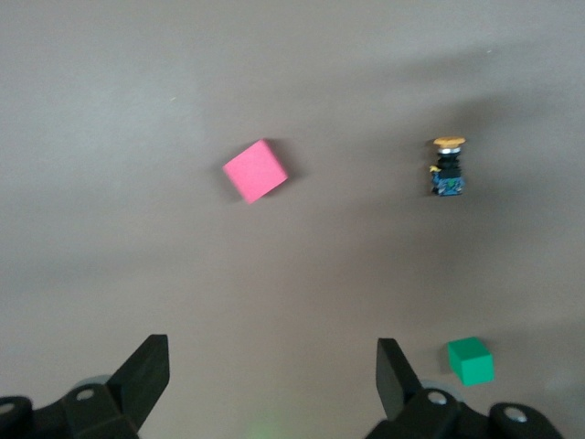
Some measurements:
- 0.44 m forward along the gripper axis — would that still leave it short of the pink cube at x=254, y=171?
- no
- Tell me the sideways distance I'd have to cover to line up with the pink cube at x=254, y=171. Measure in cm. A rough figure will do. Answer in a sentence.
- The lateral move that lines the hand up with the pink cube at x=254, y=171 is 4 cm to the left.
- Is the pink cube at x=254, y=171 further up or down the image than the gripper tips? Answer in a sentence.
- In the image, the pink cube at x=254, y=171 appears further up.
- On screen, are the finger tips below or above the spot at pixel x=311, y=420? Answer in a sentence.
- In the picture, the finger tips are above the spot at pixel x=311, y=420.
